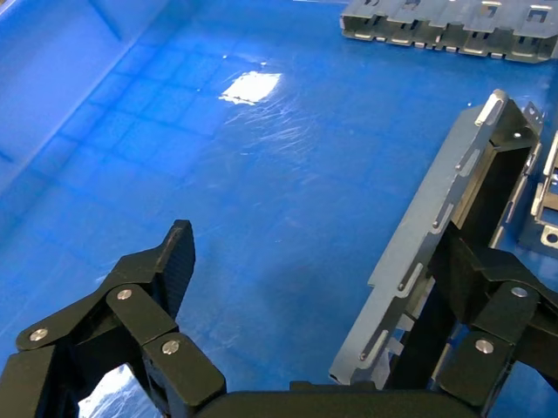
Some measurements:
I need the actual distance from the point at (x=111, y=199) to the point at (x=94, y=113), not the on-screen one.
~8.5 cm
Range to the point at (x=60, y=299)?
Roughly 20.5 cm.
farther from camera: the point at (x=430, y=228) or the point at (x=197, y=35)?
The point at (x=197, y=35), by depth.
Taking 40 cm as the threshold, is the point at (x=180, y=96) beyond it from the camera? (Y/N)
N
